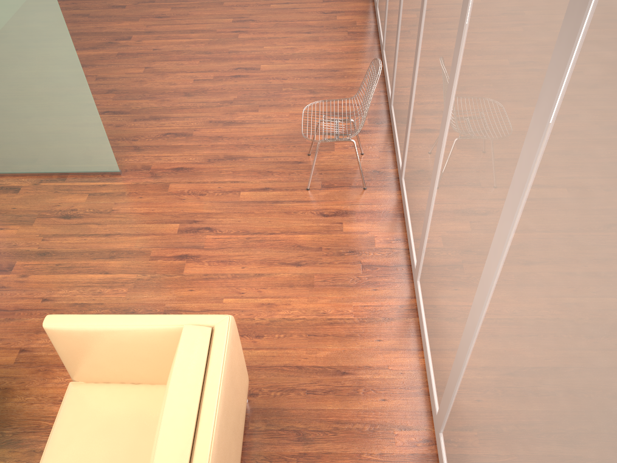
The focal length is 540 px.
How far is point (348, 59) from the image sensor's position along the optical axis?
225 inches

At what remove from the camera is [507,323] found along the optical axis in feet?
5.51

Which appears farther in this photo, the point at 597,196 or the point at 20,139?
the point at 20,139

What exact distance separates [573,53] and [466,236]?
1020 mm

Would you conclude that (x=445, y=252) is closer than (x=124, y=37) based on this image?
Yes

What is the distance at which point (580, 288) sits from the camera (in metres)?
1.20

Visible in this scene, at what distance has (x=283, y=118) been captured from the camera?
16.3 feet

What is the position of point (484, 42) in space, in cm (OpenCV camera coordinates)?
(63, -68, 201)

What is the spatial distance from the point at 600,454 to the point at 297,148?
3.81 metres

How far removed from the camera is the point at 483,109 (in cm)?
200

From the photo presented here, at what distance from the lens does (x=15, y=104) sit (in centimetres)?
405

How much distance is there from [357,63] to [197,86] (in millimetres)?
1633

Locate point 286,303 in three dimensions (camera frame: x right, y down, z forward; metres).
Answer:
(-0.14, 0.46, 3.43)

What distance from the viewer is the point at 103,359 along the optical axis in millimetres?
2480

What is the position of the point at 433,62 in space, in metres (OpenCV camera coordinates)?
(0.67, -0.89, 2.98)

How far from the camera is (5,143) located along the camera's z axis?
428 centimetres

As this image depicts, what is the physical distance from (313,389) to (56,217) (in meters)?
2.46

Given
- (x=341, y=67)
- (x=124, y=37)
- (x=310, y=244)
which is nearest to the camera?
(x=310, y=244)

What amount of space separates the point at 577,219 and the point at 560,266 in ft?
0.45

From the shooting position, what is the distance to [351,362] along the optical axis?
3.09 meters

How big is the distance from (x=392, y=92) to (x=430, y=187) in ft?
6.64

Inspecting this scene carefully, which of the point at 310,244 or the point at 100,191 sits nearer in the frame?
the point at 310,244

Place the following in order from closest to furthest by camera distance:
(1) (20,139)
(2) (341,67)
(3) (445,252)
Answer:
(3) (445,252) < (1) (20,139) < (2) (341,67)
